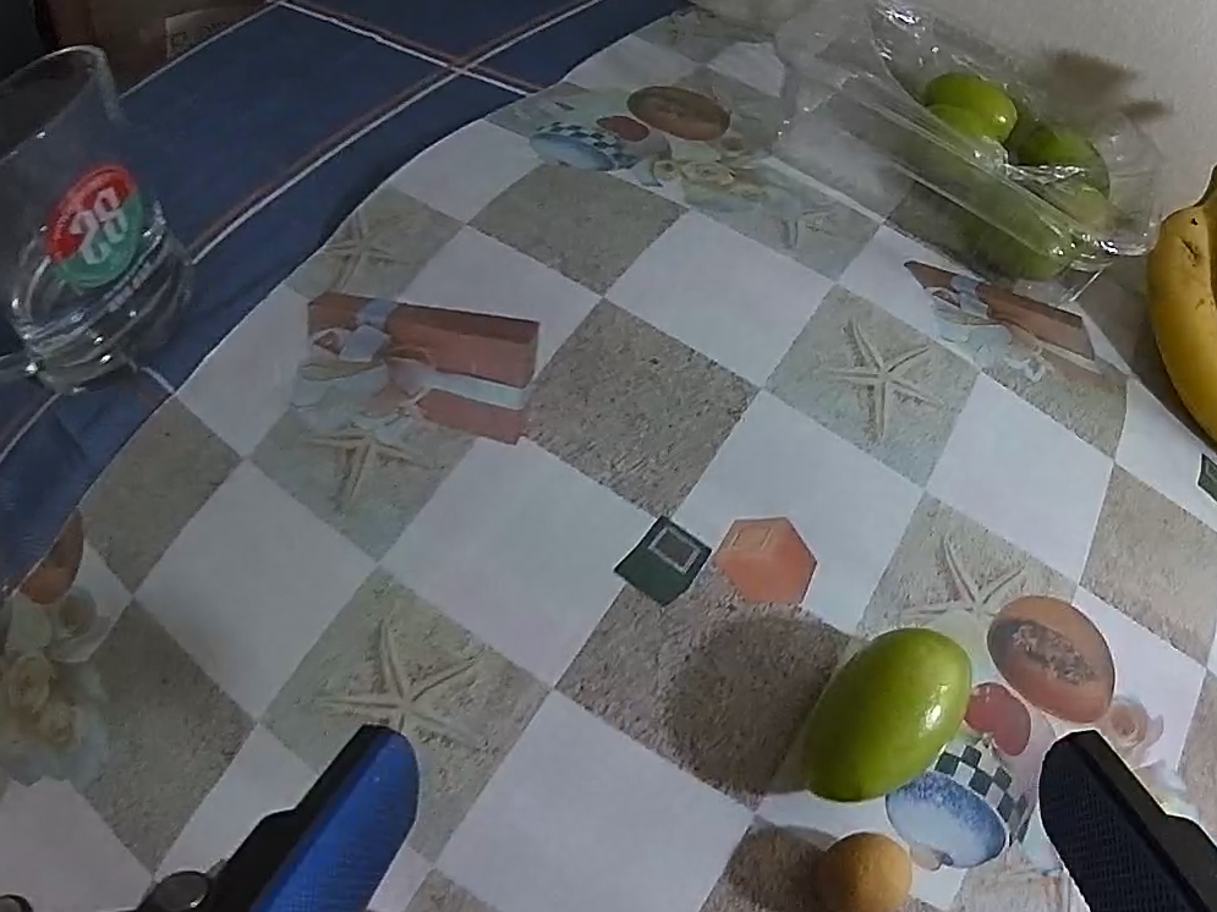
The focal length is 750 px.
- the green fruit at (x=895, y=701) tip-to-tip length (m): 0.054
